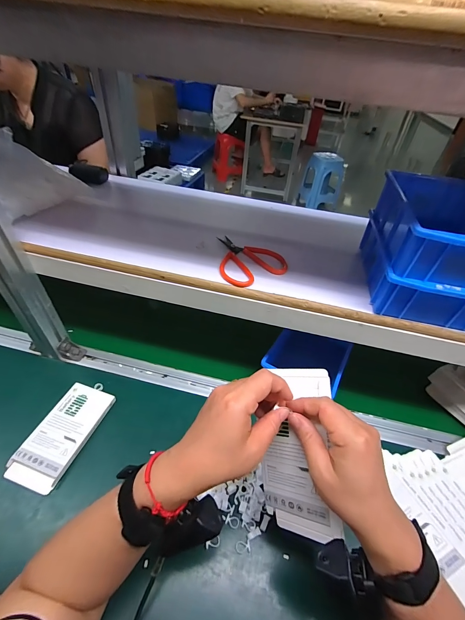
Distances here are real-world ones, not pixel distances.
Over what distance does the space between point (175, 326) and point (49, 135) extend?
0.745 meters

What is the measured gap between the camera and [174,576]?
0.343m

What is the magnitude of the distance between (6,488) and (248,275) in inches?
17.33

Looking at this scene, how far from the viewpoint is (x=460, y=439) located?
1.546 ft

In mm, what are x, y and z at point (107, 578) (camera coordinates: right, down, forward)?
(-122, 263, 282)

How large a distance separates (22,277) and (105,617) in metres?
0.439

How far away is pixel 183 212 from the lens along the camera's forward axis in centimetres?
70.4

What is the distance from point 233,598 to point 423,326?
1.317 feet

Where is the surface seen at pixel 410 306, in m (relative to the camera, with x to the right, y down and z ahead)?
(0.218, -0.004, 0.346)

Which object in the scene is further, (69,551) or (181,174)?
(181,174)

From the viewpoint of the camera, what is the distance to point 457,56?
20.4 centimetres

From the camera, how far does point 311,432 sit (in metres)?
0.275

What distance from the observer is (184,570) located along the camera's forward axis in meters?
0.347

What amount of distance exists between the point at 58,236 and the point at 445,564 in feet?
2.515

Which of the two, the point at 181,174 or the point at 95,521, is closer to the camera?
the point at 95,521

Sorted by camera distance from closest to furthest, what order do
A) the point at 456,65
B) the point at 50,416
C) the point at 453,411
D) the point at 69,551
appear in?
the point at 456,65 < the point at 69,551 < the point at 50,416 < the point at 453,411

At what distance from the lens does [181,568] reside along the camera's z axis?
34.8 cm

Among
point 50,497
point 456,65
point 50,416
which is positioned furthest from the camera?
point 50,416

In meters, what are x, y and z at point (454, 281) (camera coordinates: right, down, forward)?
(0.246, -0.032, 0.313)

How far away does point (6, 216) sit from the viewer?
39.6cm

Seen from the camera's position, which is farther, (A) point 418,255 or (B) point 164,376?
(B) point 164,376

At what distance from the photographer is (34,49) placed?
400mm

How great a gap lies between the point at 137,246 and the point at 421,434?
692 mm
